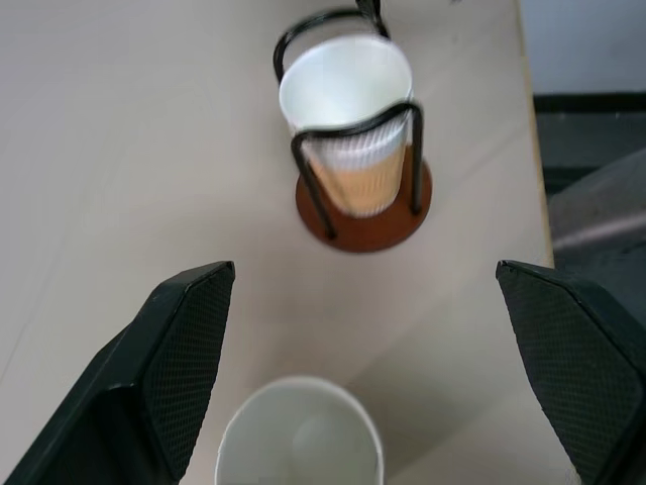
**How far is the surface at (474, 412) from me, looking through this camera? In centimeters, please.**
That's 23.8 centimeters.

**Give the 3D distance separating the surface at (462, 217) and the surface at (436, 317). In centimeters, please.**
That's roughly 7.6 centimeters.

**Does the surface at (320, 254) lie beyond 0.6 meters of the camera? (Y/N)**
N.

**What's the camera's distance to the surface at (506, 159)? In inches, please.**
That's 11.7 inches.

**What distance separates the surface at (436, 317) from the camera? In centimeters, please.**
The camera is 26.4 centimeters from the surface at (436, 317).

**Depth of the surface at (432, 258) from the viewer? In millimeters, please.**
280 millimeters, roughly.

